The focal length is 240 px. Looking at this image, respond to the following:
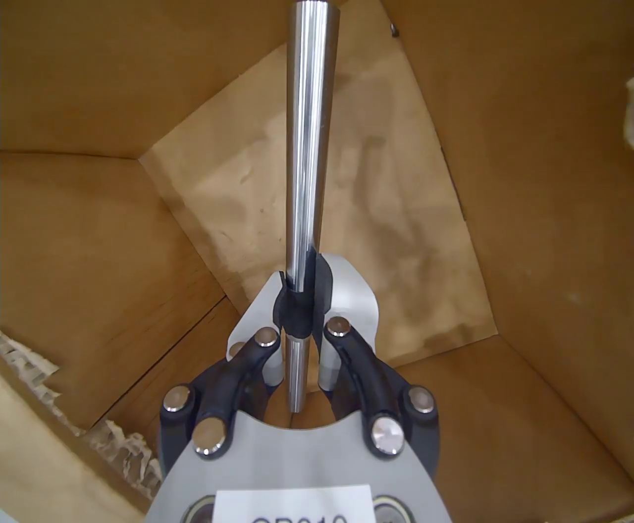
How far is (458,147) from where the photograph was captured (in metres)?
0.151

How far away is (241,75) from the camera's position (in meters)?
0.173

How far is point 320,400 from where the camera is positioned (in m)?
0.255

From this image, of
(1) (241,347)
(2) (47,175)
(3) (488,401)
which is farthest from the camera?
(3) (488,401)

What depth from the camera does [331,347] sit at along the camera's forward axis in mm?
81

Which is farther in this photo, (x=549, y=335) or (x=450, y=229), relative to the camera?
(x=450, y=229)

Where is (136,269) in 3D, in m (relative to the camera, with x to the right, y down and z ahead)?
(-0.120, 0.007, 0.163)

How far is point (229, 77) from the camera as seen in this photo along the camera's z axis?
6.65 inches

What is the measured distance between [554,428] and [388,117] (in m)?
0.244

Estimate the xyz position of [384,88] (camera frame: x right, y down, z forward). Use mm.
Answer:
(54, -123, 168)

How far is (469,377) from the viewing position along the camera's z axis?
0.665ft

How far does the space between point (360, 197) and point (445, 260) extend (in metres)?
0.092

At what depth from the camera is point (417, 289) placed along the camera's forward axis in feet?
0.707

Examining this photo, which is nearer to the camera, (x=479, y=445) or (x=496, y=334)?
(x=479, y=445)

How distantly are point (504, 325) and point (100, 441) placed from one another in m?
0.286

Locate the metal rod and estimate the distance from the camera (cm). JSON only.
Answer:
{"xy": [307, 124], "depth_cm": 8.2}

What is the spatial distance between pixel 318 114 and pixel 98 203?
0.164m

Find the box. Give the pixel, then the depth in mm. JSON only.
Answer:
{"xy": [74, 223], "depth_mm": 137}

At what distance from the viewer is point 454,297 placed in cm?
21.4
